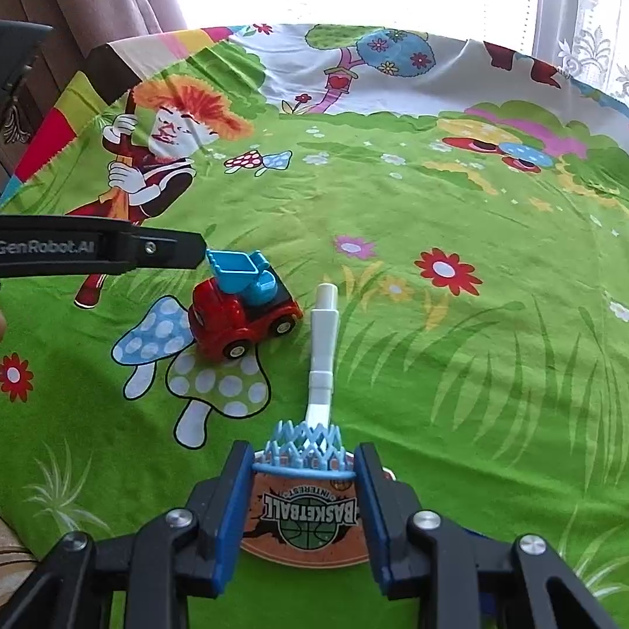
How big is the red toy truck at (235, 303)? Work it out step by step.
Actual span ≈ 5.0 cm
Opposite edges: (209, 251), (256, 343)
Apparent span = √((256 − 209)² + (343 − 251)²) = 103 px
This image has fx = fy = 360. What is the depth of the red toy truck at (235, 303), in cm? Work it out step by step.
Depth = focal length × actual span ÷ apparent span = 360 × 5.0 ÷ 103 = 17.5 cm
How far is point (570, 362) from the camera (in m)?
0.16
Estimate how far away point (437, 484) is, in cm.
14.1
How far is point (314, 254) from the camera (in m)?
0.21
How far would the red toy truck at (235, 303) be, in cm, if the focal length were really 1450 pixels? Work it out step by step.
Depth = focal length × actual span ÷ apparent span = 1450 × 5.0 ÷ 103 = 70.4 cm
